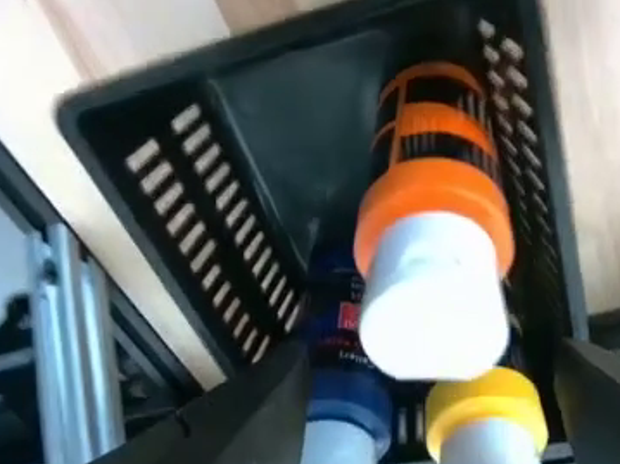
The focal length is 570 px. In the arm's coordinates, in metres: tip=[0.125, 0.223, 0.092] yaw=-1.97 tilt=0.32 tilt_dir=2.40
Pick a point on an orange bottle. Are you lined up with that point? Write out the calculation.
Orange bottle: pixel (439, 176)
Going straight down, the gripper lands at: (447, 371)
Gap right in the image: about -0.004 m
Gap up in the image: about 0.025 m
Image right, in the arm's axes = (cos(yaw), sin(yaw)) = (cos(-1.97), sin(-1.97)) = (-0.389, -0.921)
Image up, in the arm's axes = (-sin(yaw), cos(yaw)) = (0.921, -0.389)
Move = gap right * image right + gap up * image up = -0.004 * (-0.389, -0.921) + 0.025 * (0.921, -0.389) = (0.025, -0.006) m
Goal = tip + move = (0.125, 0.223) + (0.025, -0.006) = (0.150, 0.217) m
Distance to move = sqrt(0.025^2 + (-0.006)^2) = 0.026 m
Lined up (within 0.02 m)? 0.026 >= 0.02, so no
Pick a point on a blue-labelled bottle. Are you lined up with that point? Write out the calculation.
Blue-labelled bottle: pixel (335, 342)
Going straight down, the gripper lands at: (447, 371)
Gap right in the image: about -0.033 m
Gap up in the image: about -0.038 m (measured in the arm's xy plane; from this camera angle, the point appears above the landing spot)
Image right, in the arm's axes = (cos(yaw), sin(yaw)) = (cos(-1.97), sin(-1.97)) = (-0.389, -0.921)
Image up, in the arm's axes = (-sin(yaw), cos(yaw)) = (0.921, -0.389)
Move = gap right * image right + gap up * image up = -0.033 * (-0.389, -0.921) + (-0.038) * (0.921, -0.389) = (-0.022, 0.045) m
Goal = tip + move = (0.125, 0.223) + (-0.022, 0.045) = (0.103, 0.268) m
Distance to move = sqrt((-0.022)^2 + 0.045^2) = 0.050 m
Lined up (within 0.02 m)? 0.050 >= 0.02, so no
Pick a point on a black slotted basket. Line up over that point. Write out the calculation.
Black slotted basket: pixel (208, 211)
Going straight down, the gripper lands at: (447, 371)
Gap right in the image: about -0.075 m
Gap up in the image: about -0.009 m (measured in the arm's xy plane; from this camera angle, the point appears above the landing spot)
Image right, in the arm's axes = (cos(yaw), sin(yaw)) = (cos(-1.97), sin(-1.97)) = (-0.389, -0.921)
Image up, in the arm's axes = (-sin(yaw), cos(yaw)) = (0.921, -0.389)
Move = gap right * image right + gap up * image up = -0.075 * (-0.389, -0.921) + (-0.009) * (0.921, -0.389) = (0.021, 0.073) m
Goal = tip + move = (0.125, 0.223) + (0.021, 0.073) = (0.146, 0.296) m
Distance to move = sqrt(0.021^2 + 0.073^2) = 0.076 m
Lined up to begin with (within 0.02 m)? 0.076 >= 0.02, so no
